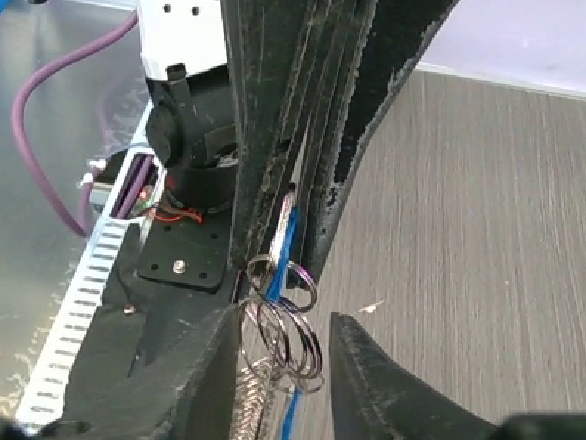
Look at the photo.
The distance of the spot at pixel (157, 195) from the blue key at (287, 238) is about forty-one centimetres.
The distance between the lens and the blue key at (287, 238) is twelve centimetres.
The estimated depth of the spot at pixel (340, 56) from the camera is eleven centimetres.
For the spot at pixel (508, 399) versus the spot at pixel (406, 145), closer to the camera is the spot at pixel (508, 399).
